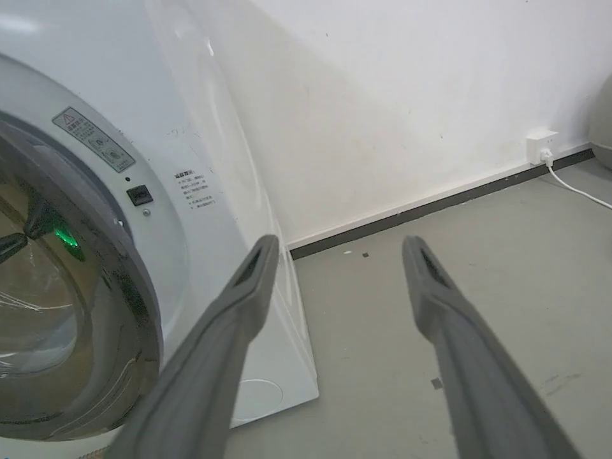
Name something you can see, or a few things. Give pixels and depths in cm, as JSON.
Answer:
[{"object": "wall socket", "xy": [541, 146], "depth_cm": 95.1}, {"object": "white washing machine", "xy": [201, 160], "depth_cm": 36.4}]

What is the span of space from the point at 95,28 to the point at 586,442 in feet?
2.625

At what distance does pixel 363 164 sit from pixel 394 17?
0.387m

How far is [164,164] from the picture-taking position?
1.186 ft

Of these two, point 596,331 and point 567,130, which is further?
point 567,130

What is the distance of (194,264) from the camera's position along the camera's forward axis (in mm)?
424

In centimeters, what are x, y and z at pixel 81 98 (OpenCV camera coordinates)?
(-22.2, -13.0, 32.3)

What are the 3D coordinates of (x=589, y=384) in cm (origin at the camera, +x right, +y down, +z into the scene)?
(47.4, 26.2, 47.0)

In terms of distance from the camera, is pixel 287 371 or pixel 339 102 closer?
pixel 287 371

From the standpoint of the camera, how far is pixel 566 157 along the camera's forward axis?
1.010 metres

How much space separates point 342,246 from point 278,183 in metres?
0.305

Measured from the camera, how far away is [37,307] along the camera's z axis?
1.506 ft

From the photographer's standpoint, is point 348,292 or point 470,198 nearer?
point 348,292

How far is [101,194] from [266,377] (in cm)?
37.3

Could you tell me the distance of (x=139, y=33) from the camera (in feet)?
0.998

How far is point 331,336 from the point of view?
0.748 meters

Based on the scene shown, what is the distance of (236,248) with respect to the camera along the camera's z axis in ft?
1.378

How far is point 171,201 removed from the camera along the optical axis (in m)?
0.380
